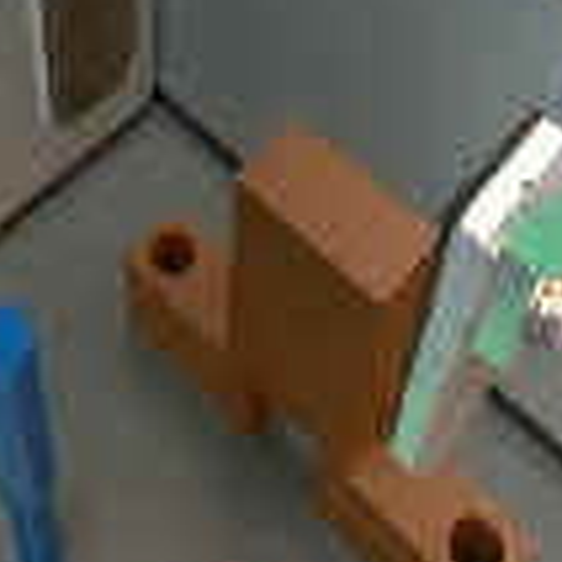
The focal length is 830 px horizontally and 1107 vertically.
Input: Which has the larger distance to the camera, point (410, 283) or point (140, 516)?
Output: point (140, 516)
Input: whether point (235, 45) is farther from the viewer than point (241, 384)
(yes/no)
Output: Yes
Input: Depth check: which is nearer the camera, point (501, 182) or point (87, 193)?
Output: point (501, 182)
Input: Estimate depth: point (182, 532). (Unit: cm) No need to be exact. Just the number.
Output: 31
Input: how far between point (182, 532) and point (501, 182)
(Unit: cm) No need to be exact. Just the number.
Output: 22
